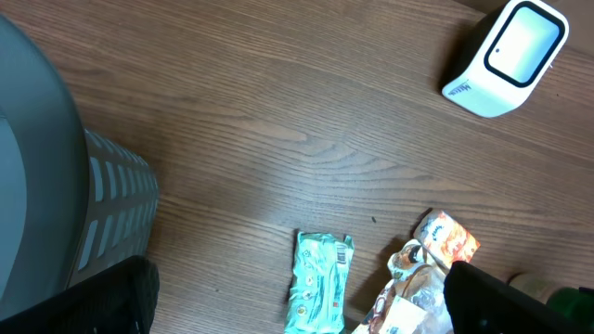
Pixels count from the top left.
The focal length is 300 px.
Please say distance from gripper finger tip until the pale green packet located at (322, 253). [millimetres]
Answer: approx. 284 millimeters
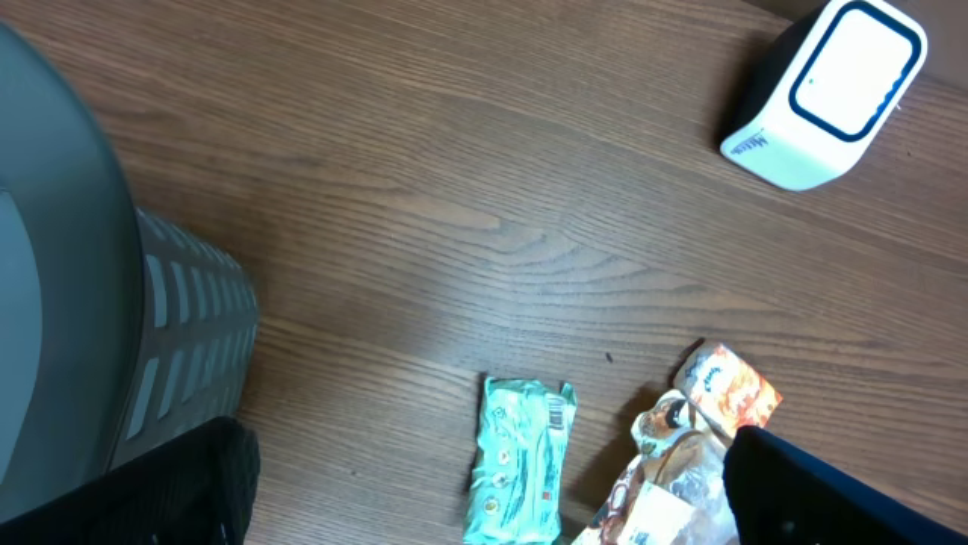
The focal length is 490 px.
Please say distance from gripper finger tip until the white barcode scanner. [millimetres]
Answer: approx. 415 millimeters
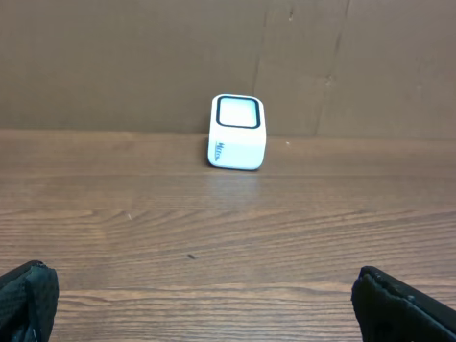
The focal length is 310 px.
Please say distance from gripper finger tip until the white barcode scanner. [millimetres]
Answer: approx. 414 millimeters
